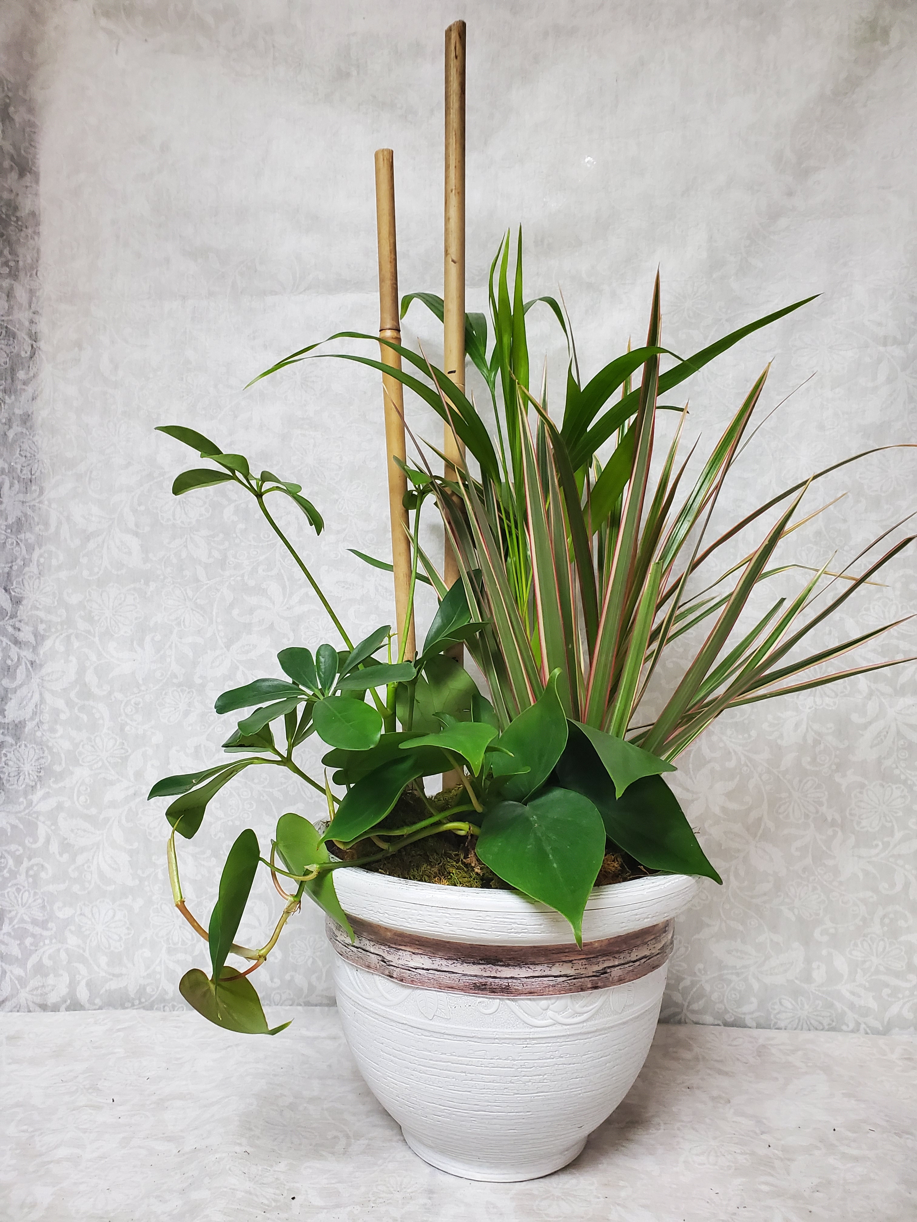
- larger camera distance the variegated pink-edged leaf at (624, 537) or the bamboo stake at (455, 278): The bamboo stake
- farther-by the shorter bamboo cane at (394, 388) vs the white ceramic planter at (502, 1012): 6.5 in
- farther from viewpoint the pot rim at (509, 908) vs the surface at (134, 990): The surface at (134, 990)
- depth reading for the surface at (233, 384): 35.1 in
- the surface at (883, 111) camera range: 33.5 in
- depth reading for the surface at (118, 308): 35.1 in
